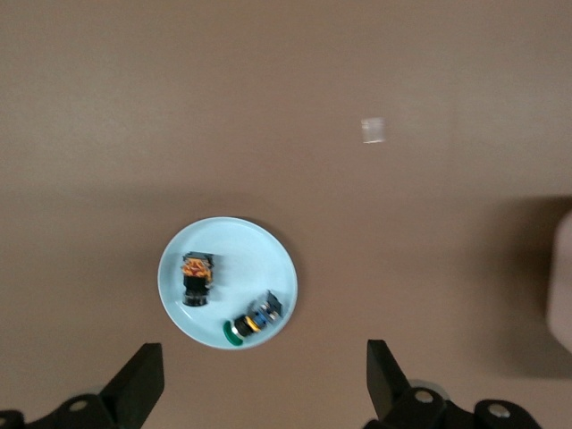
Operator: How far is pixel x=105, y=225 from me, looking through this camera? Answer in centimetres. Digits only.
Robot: 47.2
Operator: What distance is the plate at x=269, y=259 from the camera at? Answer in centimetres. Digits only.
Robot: 46.6
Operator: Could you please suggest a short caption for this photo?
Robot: Two small objects on a pale blue plate
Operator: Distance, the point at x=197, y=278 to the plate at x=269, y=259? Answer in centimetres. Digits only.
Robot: 9.6
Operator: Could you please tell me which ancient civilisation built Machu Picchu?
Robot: The Inca
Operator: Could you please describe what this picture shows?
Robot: A pale blue round plate holding two small, dark, multicoloured objects sits on a brown surface, with black gripper fingers at the bottom edge and part of a pale object at the right.
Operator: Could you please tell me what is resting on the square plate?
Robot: The plate is actually round; it holds two small, dark, multicoloured objects.
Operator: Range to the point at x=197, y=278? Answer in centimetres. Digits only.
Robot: 44.6
